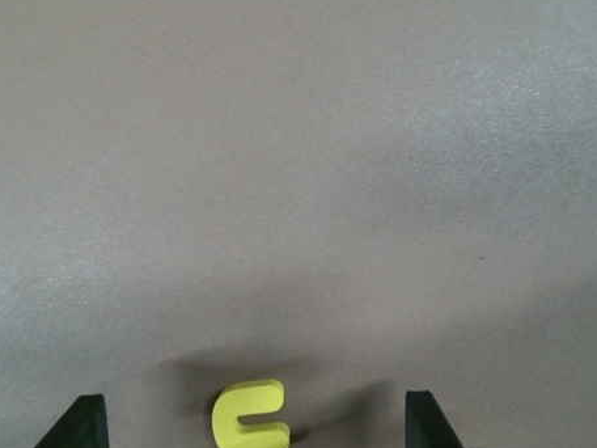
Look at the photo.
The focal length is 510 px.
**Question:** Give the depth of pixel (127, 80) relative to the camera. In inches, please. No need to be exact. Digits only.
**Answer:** 7

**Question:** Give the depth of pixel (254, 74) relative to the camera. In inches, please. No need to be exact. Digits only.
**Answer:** 7

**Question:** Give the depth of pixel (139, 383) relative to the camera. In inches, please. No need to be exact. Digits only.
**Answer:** 7

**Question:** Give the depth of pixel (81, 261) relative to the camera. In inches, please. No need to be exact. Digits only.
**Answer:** 7

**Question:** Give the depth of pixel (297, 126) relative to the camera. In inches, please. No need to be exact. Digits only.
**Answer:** 7

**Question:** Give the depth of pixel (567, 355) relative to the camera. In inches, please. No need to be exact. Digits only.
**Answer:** 7

